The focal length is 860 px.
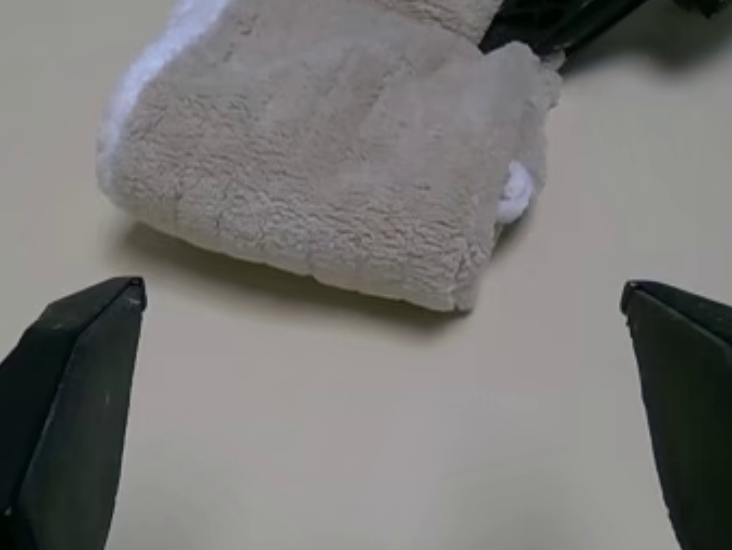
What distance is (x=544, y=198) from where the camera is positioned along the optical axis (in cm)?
27.1

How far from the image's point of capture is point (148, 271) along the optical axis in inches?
10.22

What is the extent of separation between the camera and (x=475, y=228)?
231 millimetres

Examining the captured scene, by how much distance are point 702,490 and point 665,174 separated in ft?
0.633

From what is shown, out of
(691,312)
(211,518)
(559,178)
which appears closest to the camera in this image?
(691,312)

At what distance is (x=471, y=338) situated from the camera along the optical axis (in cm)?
23.5

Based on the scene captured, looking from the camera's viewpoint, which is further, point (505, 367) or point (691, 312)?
point (505, 367)

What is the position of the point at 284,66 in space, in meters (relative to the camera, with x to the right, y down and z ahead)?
(-0.026, -0.067, 0.266)

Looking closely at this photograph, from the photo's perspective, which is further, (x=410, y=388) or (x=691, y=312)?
(x=410, y=388)

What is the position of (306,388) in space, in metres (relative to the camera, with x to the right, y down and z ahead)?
(-0.016, 0.030, 0.226)

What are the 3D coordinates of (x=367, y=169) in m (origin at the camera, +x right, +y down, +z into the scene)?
(0.000, -0.030, 0.240)

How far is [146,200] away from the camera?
0.236 meters

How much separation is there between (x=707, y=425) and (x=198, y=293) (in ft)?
0.578

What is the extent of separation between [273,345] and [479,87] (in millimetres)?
100

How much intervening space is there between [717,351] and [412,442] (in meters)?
0.125

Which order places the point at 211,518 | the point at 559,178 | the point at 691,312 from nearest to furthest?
the point at 691,312 → the point at 211,518 → the point at 559,178

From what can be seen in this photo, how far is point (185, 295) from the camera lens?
0.251 metres

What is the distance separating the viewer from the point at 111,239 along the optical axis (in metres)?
0.272

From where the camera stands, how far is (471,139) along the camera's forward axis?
9.71 inches

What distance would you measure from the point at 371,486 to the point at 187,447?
0.158 ft

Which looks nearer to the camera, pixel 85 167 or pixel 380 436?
pixel 380 436

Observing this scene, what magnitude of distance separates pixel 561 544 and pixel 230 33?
0.599 feet

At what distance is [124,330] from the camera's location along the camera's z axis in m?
0.112
